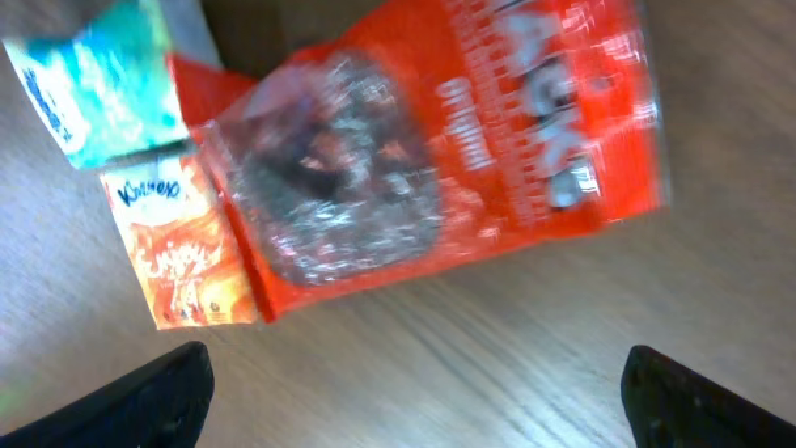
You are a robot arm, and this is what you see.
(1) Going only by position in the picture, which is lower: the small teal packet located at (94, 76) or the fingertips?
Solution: the fingertips
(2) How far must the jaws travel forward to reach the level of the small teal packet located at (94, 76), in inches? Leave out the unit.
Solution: 3.5
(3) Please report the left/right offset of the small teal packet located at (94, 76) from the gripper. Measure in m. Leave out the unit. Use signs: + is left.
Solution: 0.119
